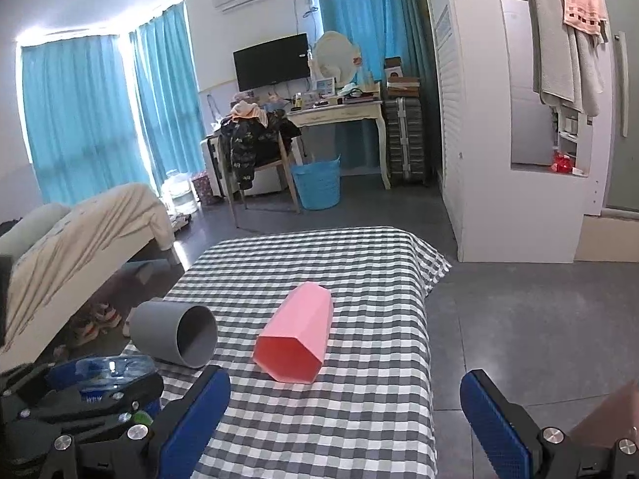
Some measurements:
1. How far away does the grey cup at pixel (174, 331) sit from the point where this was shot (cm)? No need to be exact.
roughly 27cm
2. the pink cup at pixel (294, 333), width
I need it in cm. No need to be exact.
roughly 6cm
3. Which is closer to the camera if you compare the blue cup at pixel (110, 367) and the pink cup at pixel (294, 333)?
the blue cup
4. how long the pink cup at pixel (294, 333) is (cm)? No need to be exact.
roughly 11cm
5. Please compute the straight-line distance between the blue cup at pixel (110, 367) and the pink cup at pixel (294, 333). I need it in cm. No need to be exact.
roughly 15cm
